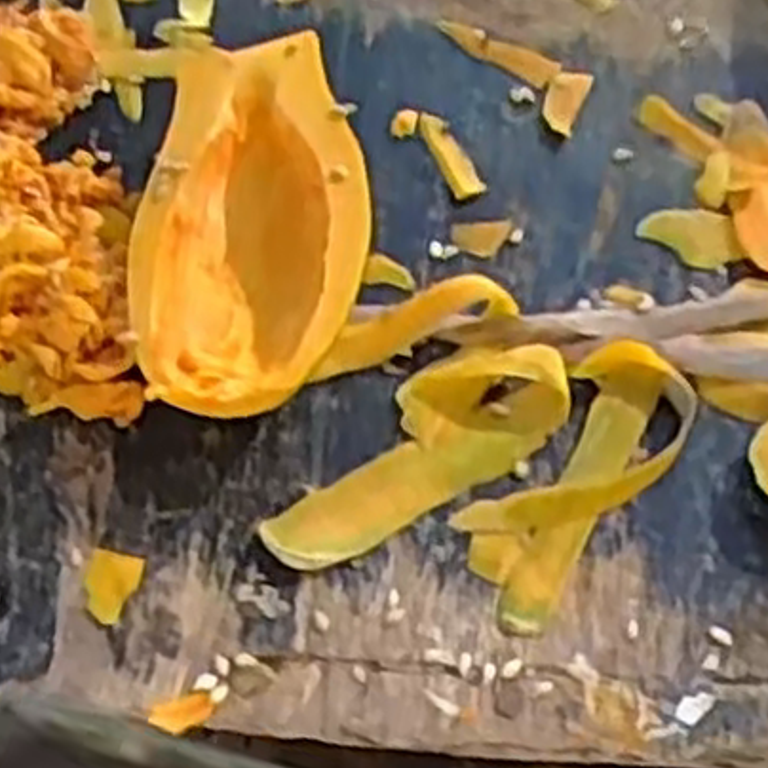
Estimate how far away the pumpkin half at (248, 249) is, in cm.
79.2
